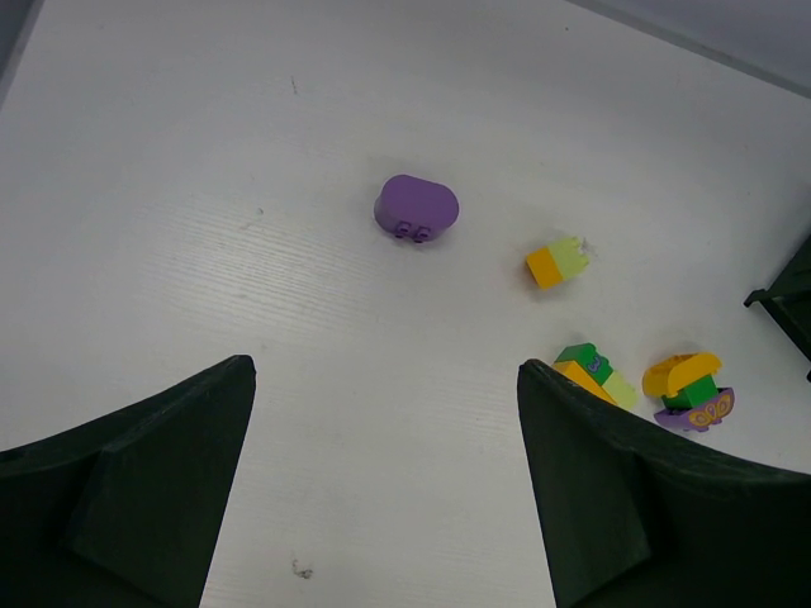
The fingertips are 0.232 meters off the work surface.
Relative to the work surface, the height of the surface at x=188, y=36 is 0.000 meters.
